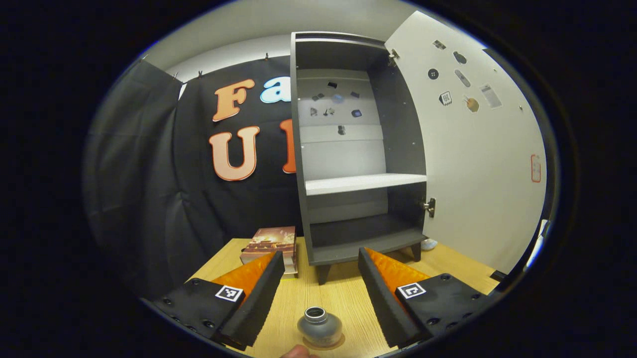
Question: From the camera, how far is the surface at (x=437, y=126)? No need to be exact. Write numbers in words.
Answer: Thirty-two centimetres

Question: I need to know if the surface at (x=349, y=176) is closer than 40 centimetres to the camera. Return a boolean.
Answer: False

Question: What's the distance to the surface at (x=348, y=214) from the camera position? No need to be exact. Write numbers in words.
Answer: Sixty-six centimetres

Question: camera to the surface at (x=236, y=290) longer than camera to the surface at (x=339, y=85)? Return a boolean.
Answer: False

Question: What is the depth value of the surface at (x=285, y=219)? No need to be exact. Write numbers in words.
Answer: Eighty-five centimetres

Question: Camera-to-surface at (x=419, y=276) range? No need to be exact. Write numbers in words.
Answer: Eight centimetres

